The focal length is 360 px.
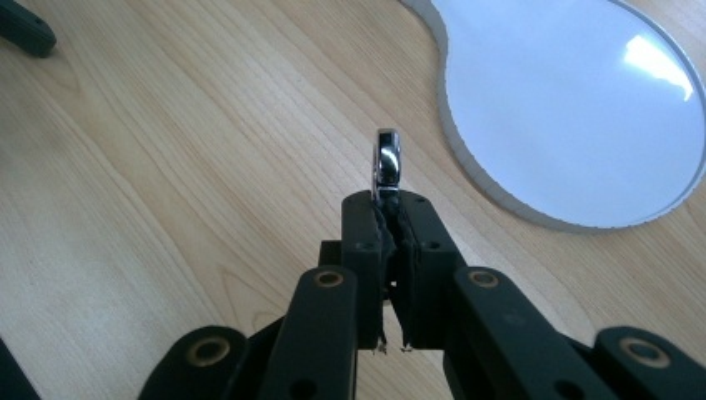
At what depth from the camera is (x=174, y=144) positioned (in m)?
0.21

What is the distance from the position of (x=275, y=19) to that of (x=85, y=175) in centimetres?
14.9

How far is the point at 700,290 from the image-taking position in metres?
0.21

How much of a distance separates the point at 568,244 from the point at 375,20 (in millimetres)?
185

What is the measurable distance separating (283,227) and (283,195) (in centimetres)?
1.8

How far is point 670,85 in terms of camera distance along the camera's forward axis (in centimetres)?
22.9

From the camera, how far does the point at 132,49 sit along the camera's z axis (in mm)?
224

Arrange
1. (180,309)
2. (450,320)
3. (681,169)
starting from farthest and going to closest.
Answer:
(681,169) > (180,309) > (450,320)

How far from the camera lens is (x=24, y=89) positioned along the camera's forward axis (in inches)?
8.38

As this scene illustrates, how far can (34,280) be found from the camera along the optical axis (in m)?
0.18

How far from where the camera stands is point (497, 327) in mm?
58

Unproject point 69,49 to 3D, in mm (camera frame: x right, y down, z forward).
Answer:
(-175, -93, 222)

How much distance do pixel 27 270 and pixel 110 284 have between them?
0.141 feet

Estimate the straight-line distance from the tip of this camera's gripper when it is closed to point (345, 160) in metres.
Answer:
0.11

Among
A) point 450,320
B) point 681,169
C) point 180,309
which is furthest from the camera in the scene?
point 681,169

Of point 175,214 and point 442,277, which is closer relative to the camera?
point 442,277

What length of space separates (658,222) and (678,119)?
6.6cm

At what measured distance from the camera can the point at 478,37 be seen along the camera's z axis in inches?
8.97

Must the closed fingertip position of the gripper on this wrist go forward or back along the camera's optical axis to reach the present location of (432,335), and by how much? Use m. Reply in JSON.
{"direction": "back", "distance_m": 0.031}

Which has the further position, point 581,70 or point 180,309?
point 581,70

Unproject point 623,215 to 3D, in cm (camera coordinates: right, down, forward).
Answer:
(15.2, 0.9, 20.2)

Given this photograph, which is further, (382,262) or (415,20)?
(415,20)

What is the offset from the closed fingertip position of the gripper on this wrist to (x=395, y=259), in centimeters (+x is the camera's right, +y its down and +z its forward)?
(0.2, 0.9, -2.0)

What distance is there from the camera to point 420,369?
0.611 feet

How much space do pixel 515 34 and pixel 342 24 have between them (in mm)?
112

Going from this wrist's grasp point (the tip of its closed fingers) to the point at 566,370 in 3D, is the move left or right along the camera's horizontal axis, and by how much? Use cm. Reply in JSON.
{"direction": "right", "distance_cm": 2.1}

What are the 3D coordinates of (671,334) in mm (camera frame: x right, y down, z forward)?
(178, 75, 200)
